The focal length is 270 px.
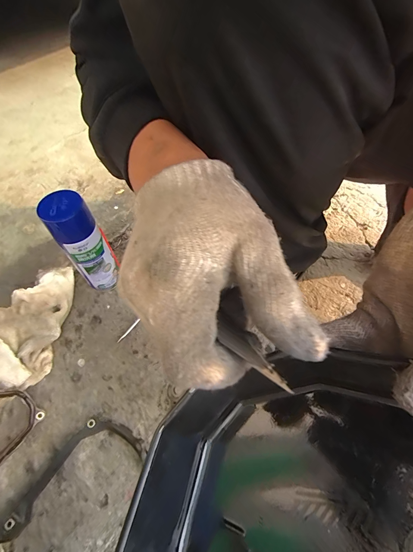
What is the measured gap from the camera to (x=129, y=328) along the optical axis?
49.0cm

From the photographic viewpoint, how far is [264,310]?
0.123 metres

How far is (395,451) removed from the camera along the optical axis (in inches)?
8.72

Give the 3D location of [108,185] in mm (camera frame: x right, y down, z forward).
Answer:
(-248, -231, 690)

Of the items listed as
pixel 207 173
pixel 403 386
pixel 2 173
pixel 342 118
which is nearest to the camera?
pixel 403 386

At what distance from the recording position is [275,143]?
18.8cm

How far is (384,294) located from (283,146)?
4.63 inches

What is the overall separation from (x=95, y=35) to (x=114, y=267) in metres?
0.332

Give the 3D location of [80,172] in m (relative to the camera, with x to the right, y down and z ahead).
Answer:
(-0.330, -0.271, 0.713)

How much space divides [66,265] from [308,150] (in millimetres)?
512

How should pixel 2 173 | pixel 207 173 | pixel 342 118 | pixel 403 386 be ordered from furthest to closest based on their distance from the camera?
pixel 2 173
pixel 342 118
pixel 207 173
pixel 403 386

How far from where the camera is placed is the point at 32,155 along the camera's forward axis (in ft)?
2.489

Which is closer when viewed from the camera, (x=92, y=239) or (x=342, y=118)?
(x=342, y=118)

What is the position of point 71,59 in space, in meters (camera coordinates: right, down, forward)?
(-0.589, -0.941, 1.186)

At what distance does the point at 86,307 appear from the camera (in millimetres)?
515

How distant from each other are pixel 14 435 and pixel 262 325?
47.2 centimetres

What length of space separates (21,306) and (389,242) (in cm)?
54.4

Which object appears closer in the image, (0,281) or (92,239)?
(92,239)

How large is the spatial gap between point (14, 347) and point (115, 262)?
0.677 feet

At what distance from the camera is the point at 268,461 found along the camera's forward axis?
8.11 inches

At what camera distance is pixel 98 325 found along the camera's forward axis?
0.494 meters

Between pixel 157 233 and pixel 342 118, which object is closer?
pixel 157 233

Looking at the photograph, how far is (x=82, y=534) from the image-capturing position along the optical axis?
354 millimetres
